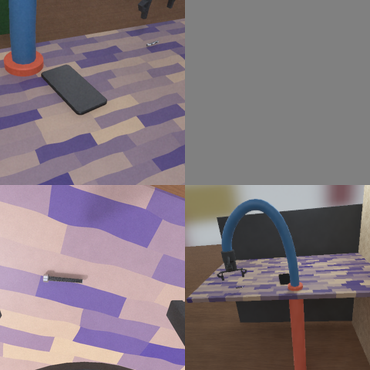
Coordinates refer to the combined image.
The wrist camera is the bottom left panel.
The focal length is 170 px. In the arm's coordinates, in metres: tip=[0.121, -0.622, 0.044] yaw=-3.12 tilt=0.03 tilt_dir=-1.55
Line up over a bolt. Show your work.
Bolt: pixel (60, 279)
Going straight down, the gripper lands at: (84, 258)
Gap right in the picture ≈ -0.026 m
Gap up in the picture ≈ -0.021 m
Picture right, in the arm's axes = (cos(yaw), sin(yaw)) = (cos(-3.12), sin(-3.12)) = (-1.000, -0.022)
Picture up, in the arm's axes = (-sin(yaw), cos(yaw)) = (0.022, -1.000)
Move = gap right × picture right + gap up × picture up = -0.026 × (-1.000, -0.022) + (-0.021) × (0.022, -1.000) = (0.026, 0.022) m
New position = tip + move = (0.121, -0.622) + (0.026, 0.022) = (0.147, -0.600) m
Length of the move = √(0.026² + 0.022²) = 0.034 m
Lined up before the move (within 0.02 m)? 0.034 ≥ 0.02, so no
